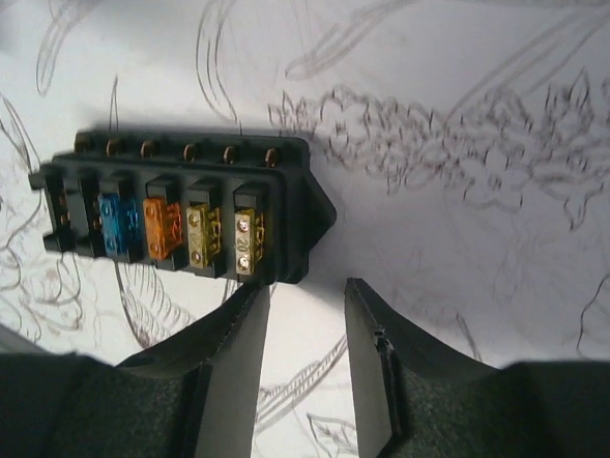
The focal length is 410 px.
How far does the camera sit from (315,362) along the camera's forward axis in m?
0.169

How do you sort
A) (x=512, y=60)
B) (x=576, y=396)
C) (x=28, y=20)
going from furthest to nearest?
(x=28, y=20), (x=512, y=60), (x=576, y=396)

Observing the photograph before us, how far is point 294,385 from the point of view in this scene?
177 mm

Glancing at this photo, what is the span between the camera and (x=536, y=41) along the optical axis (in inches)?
4.37

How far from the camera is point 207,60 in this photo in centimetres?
14.2

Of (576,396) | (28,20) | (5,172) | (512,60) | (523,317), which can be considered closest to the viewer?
(576,396)

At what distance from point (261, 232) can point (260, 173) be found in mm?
18

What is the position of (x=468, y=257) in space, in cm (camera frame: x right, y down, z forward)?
(5.5, 1.0, 13.5)

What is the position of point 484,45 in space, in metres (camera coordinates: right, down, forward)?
(0.051, -0.052, 0.115)

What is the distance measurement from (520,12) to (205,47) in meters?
0.098

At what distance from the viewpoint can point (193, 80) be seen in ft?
0.480

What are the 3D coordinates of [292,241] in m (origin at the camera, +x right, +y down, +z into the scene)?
(-0.004, 0.004, 0.133)

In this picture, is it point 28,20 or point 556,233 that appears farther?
point 28,20

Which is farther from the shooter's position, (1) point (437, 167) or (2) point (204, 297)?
(2) point (204, 297)

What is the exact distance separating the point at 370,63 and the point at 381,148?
26 millimetres

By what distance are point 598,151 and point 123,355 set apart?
8.50 inches

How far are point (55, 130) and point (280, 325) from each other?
12.5 centimetres

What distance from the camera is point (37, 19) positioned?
0.159 m

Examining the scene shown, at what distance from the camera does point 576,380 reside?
0.033 m

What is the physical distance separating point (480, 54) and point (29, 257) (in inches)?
8.54

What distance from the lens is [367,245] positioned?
0.145 m

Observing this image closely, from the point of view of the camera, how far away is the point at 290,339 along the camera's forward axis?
169 mm

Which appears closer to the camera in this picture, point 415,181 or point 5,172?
point 415,181
